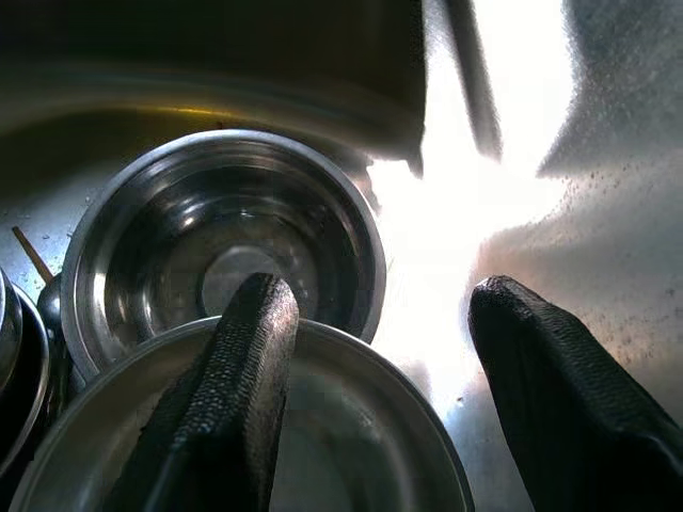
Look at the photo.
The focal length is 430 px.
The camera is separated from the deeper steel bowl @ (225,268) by 30.7 cm.
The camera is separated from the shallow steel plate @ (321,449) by 18.9 cm.
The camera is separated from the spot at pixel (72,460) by 16.3 cm.
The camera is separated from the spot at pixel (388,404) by 18.4 cm.
